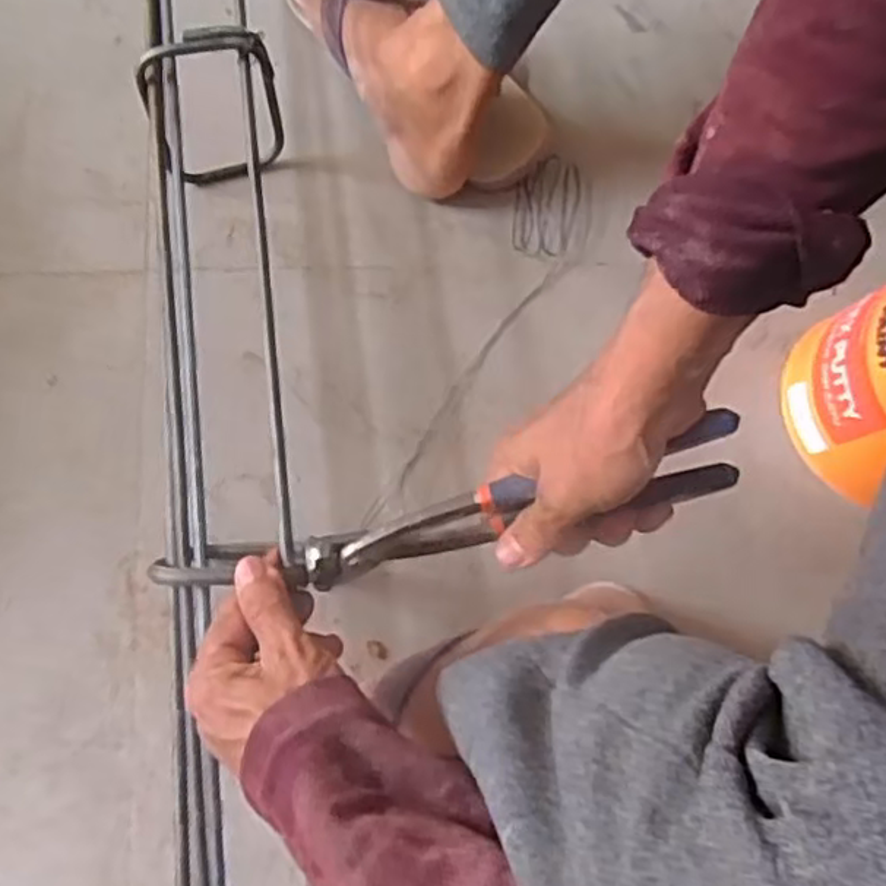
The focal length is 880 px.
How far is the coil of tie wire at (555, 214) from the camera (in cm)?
66.5
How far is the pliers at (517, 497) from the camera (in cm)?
44.2
